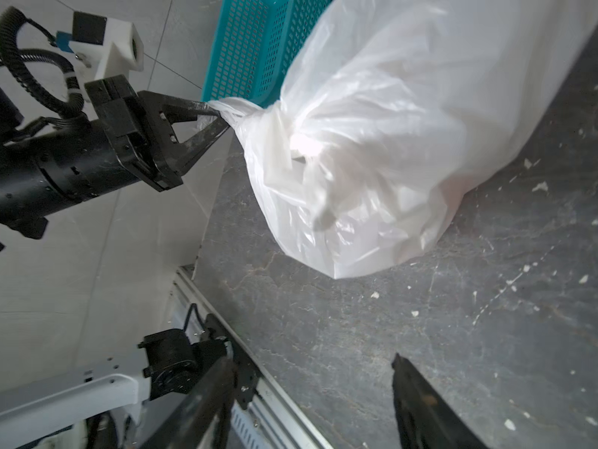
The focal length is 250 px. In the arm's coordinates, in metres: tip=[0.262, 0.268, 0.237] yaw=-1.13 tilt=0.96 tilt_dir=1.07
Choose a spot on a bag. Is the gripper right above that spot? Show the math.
Bag: pixel (420, 86)
Spot straight below the gripper: (456, 324)
Gap right in the image ≈ 0.046 m (as if seen from straight overhead; perspective puts the point's pixel left of the landing spot)
Gap up in the image ≈ 0.097 m
Image right, in the arm's axes = (cos(yaw), sin(yaw)) = (cos(-1.13), sin(-1.13)) = (0.427, -0.904)
Image up, in the arm's axes = (-sin(yaw), cos(yaw)) = (0.904, 0.427)
Move = gap right * image right + gap up * image up = 0.046 * (0.427, -0.904) + 0.097 * (0.904, 0.427) = (0.107, 0.000) m
New position = tip + move = (0.262, 0.268) + (0.107, 0.000) = (0.369, 0.268) m
Length of the move = sqrt(0.107^2 + 0.000^2) = 0.107 m
Lined up (within 0.02 m)? 0.107 >= 0.02, so no
